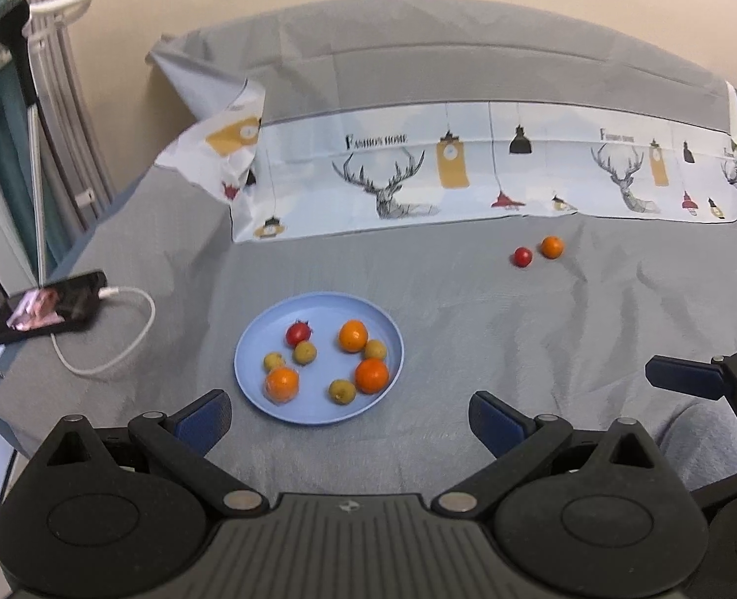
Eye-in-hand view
<question>Which lies at the greater depth: the phone located at <48, 307> or the blue plate located at <260, 341>?</question>
<answer>The blue plate.</answer>
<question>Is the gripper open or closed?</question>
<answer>The gripper is open.</answer>
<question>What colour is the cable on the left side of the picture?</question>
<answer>White</answer>
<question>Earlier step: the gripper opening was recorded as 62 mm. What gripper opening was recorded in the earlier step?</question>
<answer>The recorded gripper opening was 62 mm.</answer>
<question>Of pixel <253, 314> and pixel <336, 256>, which lies nearer to the camera?</question>
<answer>Pixel <253, 314>.</answer>
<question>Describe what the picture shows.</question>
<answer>A robot with dark gripper fingers faces a grey-covered surface holding a round plate of small fruit-like items, with two more lying near a strip printed with deer and lamps.</answer>
